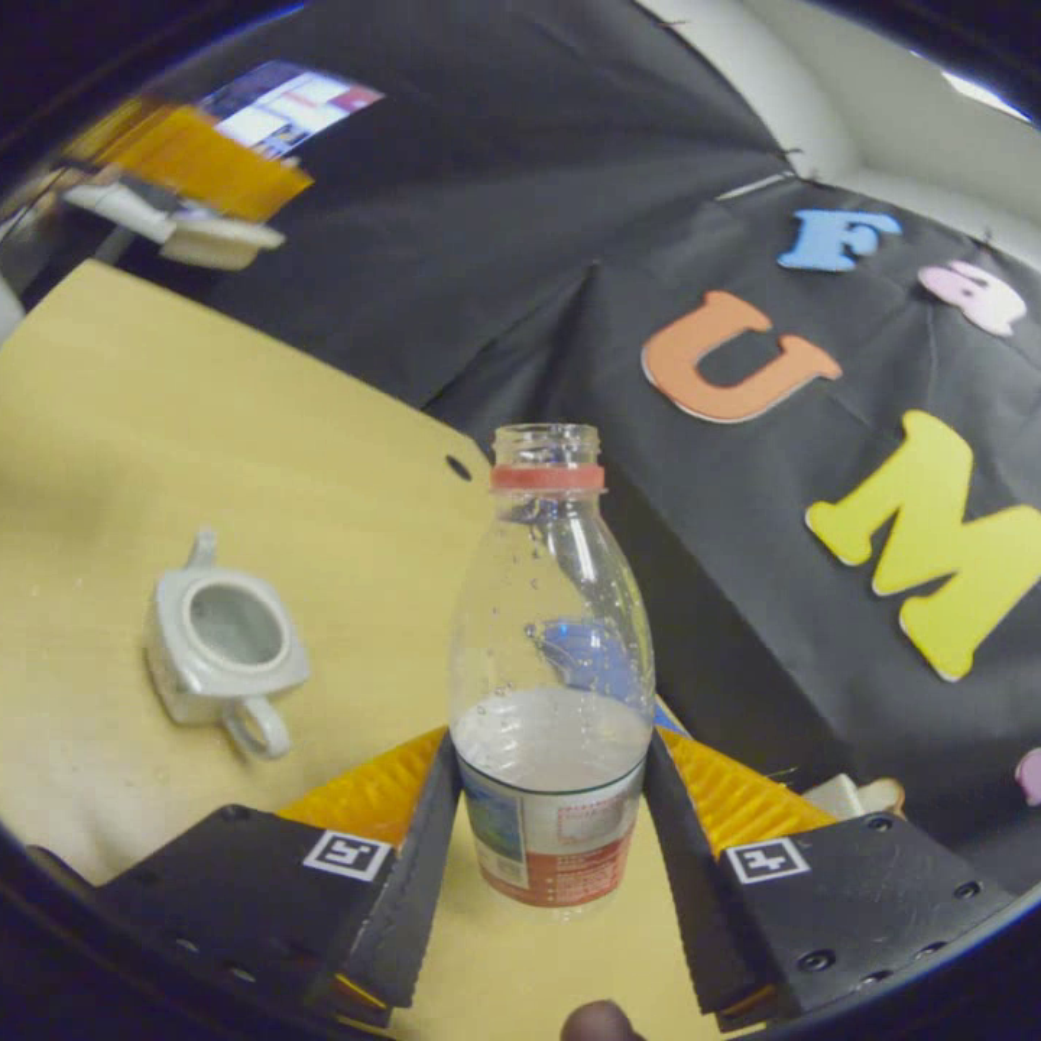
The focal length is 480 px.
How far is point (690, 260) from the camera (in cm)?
68.7
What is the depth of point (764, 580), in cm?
65.4
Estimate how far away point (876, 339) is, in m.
0.60
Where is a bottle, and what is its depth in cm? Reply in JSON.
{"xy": [548, 652], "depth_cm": 10.9}
